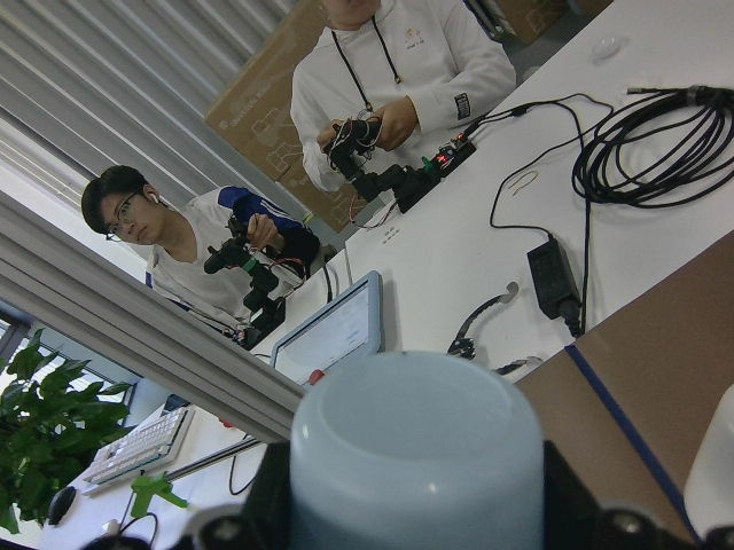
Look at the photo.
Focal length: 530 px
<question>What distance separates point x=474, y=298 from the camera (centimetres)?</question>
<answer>About 80.6 cm</answer>
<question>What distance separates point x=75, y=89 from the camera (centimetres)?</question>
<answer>About 299.7 cm</answer>
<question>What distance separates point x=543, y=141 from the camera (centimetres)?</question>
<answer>About 92.4 cm</answer>
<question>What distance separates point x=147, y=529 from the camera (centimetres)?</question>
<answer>About 107.1 cm</answer>
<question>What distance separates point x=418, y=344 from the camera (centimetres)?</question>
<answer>About 83.5 cm</answer>
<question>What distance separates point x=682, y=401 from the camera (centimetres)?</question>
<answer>About 43.5 cm</answer>
